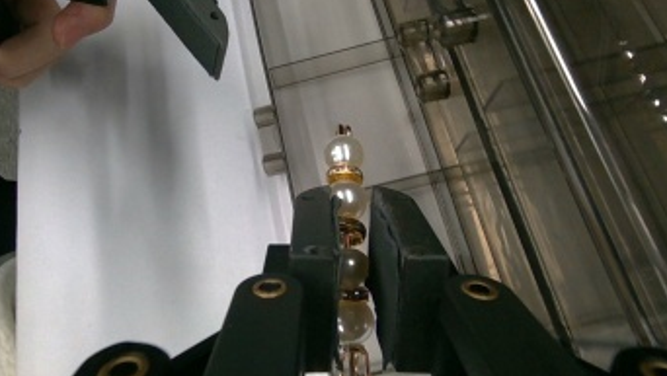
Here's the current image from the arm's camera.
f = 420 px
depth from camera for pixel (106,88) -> ~0.228 m
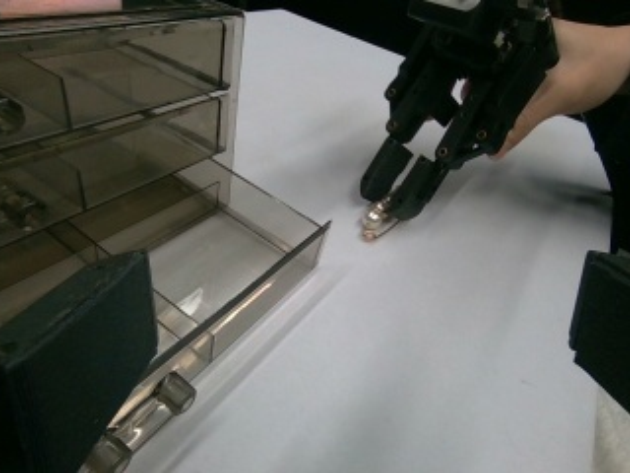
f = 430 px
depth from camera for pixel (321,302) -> ~0.203 m
